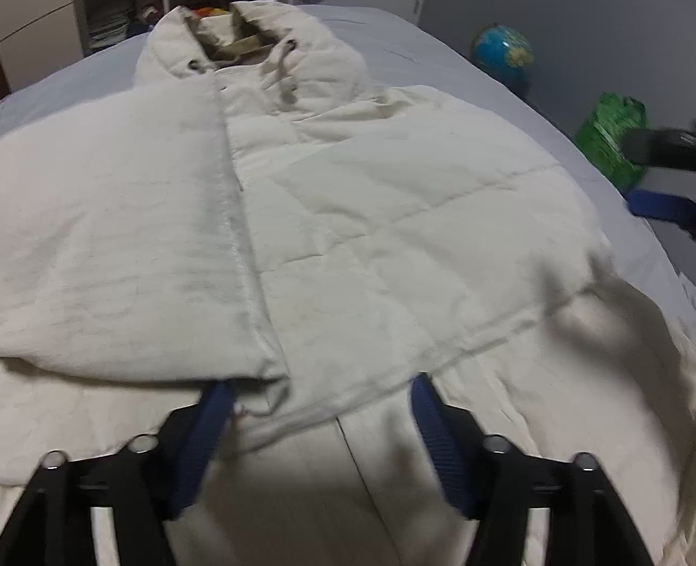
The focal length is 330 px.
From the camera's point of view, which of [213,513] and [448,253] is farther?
[448,253]

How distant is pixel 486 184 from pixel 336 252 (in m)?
0.132

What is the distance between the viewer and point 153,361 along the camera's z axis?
92 millimetres

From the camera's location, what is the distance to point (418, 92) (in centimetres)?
32.1

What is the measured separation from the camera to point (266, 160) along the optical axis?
243 millimetres

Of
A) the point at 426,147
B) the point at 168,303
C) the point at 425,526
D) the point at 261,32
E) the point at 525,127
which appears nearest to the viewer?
the point at 168,303

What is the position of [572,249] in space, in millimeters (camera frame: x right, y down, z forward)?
(176, -27, 214)

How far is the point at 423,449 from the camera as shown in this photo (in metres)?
0.146

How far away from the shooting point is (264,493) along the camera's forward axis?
0.404 feet

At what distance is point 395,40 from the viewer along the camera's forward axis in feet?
1.830

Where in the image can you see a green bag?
[612, 133]

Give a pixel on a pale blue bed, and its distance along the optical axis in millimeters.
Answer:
(429, 53), 538 millimeters

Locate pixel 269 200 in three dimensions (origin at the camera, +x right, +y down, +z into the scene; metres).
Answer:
(-0.055, -0.059, 0.225)

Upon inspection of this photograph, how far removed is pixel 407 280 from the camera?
0.666ft

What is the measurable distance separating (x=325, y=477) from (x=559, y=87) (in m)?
1.679

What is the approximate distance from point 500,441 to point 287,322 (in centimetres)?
13.1

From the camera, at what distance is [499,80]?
3.746 feet

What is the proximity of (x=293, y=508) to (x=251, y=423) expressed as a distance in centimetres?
4.5

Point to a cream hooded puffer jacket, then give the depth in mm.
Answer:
(268, 203), 223 mm

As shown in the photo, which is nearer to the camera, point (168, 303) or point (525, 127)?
point (168, 303)
